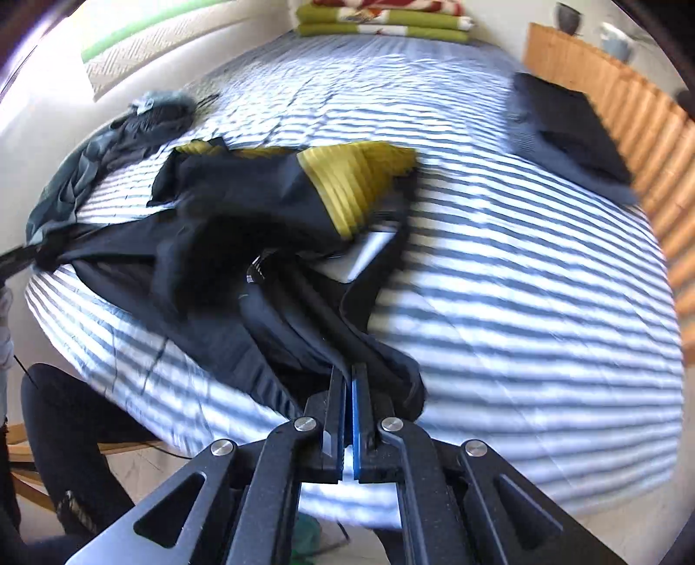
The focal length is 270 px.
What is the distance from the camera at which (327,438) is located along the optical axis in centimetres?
7.3

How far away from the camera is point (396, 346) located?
0.611ft

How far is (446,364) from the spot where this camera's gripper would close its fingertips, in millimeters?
85

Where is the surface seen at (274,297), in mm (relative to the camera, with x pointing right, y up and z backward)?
(-48, 0, -172)

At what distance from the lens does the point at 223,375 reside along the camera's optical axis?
186 millimetres

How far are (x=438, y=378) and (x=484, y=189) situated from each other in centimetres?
21.2

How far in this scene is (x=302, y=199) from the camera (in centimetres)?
22.5

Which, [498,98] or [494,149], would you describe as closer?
[494,149]

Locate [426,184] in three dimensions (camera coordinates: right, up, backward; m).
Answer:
(0.085, 0.121, -0.259)

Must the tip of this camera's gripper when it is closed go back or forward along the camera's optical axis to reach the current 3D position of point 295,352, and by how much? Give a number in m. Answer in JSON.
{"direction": "forward", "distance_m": 0.034}

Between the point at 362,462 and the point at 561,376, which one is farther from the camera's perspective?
the point at 561,376

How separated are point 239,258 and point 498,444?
0.253 m

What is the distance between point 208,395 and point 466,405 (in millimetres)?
199

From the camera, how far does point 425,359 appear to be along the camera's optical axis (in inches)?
7.11

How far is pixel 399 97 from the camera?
366 millimetres

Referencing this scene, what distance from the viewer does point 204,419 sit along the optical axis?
175 mm

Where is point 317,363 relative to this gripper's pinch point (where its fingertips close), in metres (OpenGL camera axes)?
(-0.019, -0.004, -0.029)

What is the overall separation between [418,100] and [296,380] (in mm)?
464

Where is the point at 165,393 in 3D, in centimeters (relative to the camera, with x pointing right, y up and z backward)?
(-16.4, -8.7, -18.8)

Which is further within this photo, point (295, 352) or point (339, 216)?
point (339, 216)

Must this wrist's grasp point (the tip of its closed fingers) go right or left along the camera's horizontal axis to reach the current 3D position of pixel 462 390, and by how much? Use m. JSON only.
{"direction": "right", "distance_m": 0.081}

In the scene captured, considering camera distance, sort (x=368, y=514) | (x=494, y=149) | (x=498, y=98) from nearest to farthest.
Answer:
(x=368, y=514) < (x=494, y=149) < (x=498, y=98)

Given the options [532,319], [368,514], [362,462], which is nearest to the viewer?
[362,462]

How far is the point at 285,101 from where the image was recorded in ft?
1.327

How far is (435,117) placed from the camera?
32.6 cm

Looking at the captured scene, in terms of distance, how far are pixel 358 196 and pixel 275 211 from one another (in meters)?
0.075

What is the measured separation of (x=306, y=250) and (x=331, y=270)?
2.8cm
